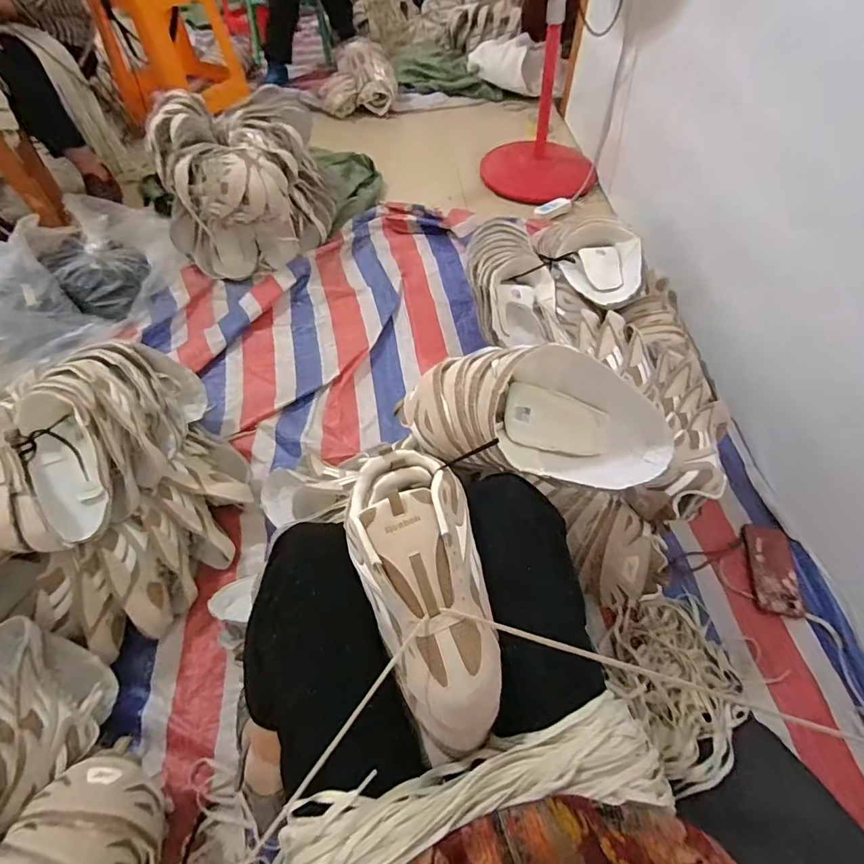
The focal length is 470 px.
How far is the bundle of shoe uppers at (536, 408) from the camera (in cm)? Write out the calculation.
Opposite edges: (406, 396), (675, 445)
Actual size parallel to the image plane ≈ 32.5 cm
Size in pixels = √((675 − 406)² + (445 − 396)²) = 273 px
Distance = focal length × actual size ÷ size in pixels = 470 × 32.5 ÷ 273 = 56.0 cm
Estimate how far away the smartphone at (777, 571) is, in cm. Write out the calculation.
Opposite edges: (760, 526), (782, 617)
Actual size parallel to the image plane ≈ 17.0 cm
Size in pixels = √((782 − 760)² + (617 − 526)²) = 94 px
Distance = focal length × actual size ÷ size in pixels = 470 × 17.0 ÷ 94 = 85.0 cm
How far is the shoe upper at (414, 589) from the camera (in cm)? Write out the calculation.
Opposite edges: (391, 450), (461, 758)
Actual size parallel to the image plane ≈ 30.3 cm
Size in pixels = √((461 − 391)² + (758 − 450)²) = 316 px
Distance = focal length × actual size ÷ size in pixels = 470 × 30.3 ÷ 316 = 45.1 cm
